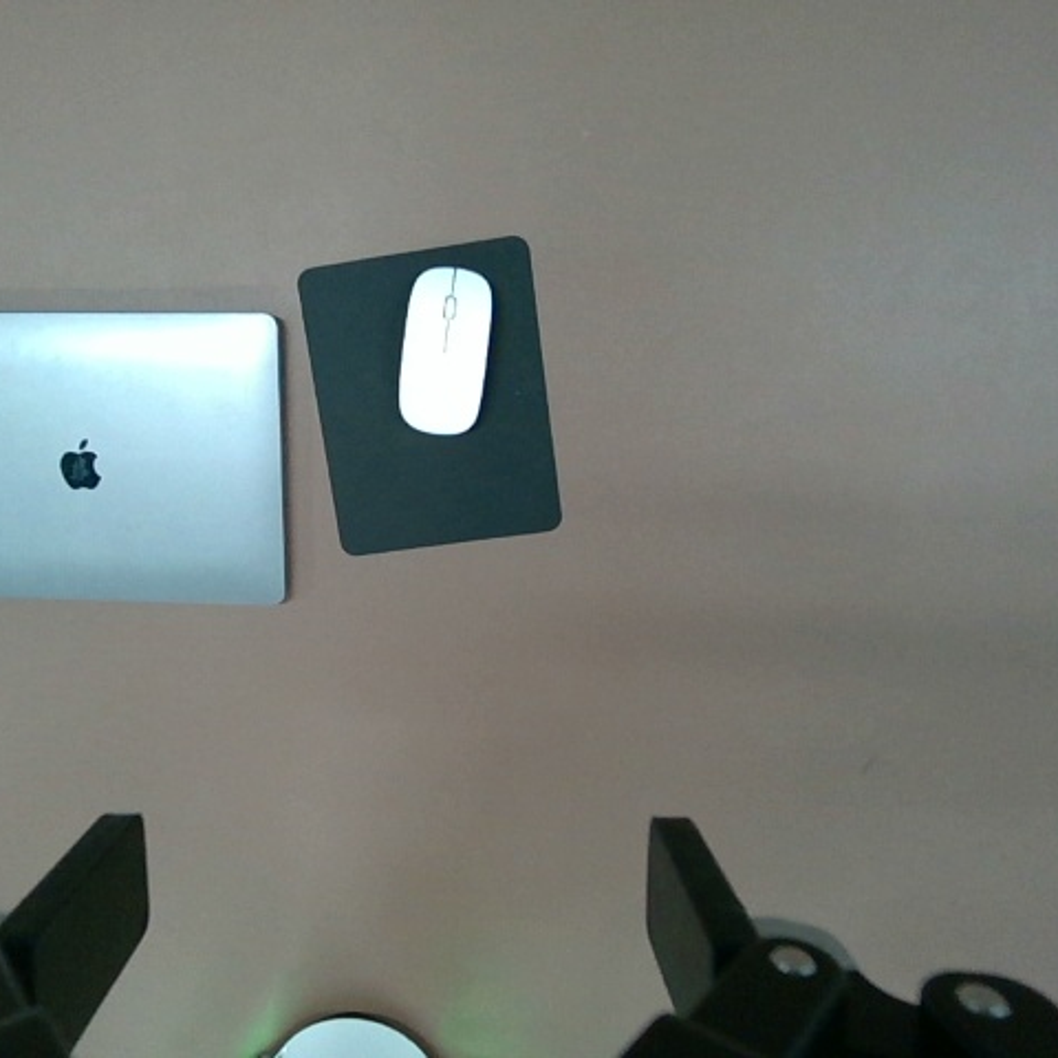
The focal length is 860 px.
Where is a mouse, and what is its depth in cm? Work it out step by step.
Location: (450, 298)
Edge pixels: (435, 432), (455, 268)
Apparent span = √((455 − 435)² + (432 − 268)²) = 165 px
Actual span ≈ 11.2 cm
Distance from the camera = focal length × actual span / apparent span = 860 × 11.2 / 165 = 58.4 cm
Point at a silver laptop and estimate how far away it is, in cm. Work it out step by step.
Location: (78, 452)
Edge pixels: (77, 314), (77, 598)
Apparent span = 598 − 314 = 284 px
Actual span ≈ 21.1 cm
Distance from the camera = focal length × actual span / apparent span = 860 × 21.1 / 284 = 63.9 cm
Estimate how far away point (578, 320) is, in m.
0.595
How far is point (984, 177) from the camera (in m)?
0.563
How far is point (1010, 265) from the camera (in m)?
0.573
